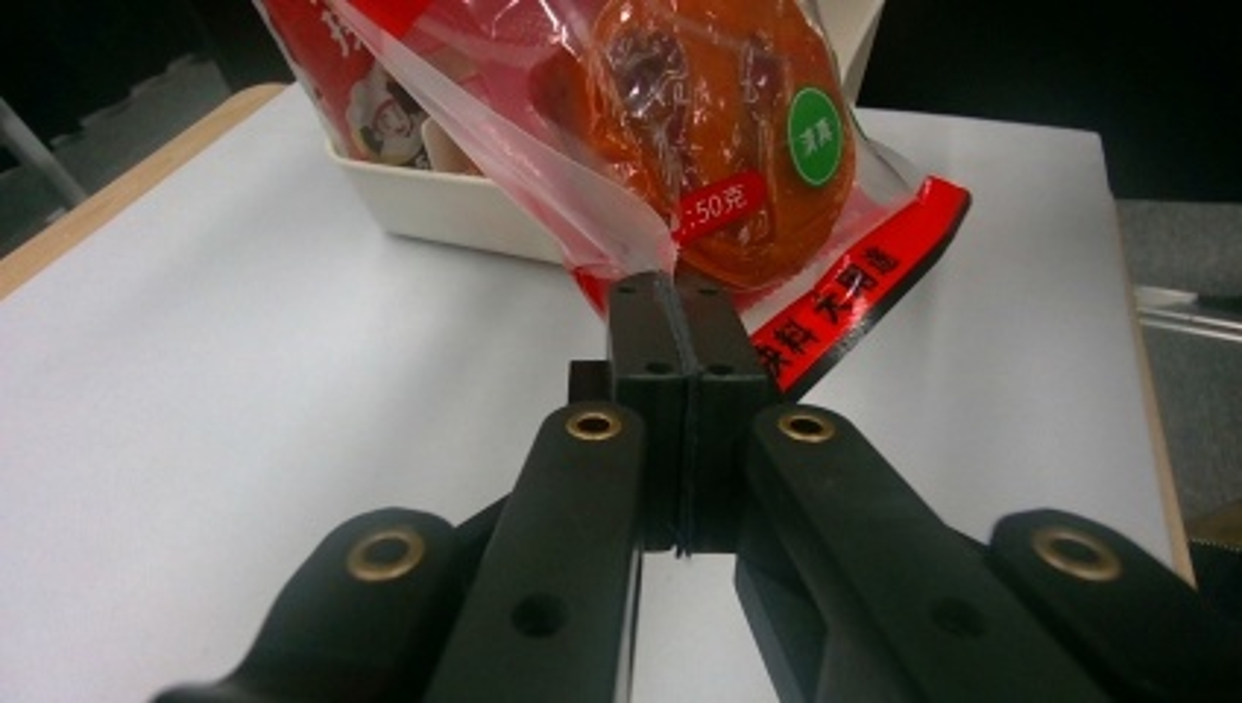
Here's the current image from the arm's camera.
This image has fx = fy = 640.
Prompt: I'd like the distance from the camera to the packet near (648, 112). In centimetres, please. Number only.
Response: 13.1

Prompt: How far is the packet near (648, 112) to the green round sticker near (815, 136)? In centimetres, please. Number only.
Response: 3.7

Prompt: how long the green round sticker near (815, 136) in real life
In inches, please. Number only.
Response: 0.8

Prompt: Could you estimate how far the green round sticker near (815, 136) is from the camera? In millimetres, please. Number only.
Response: 136

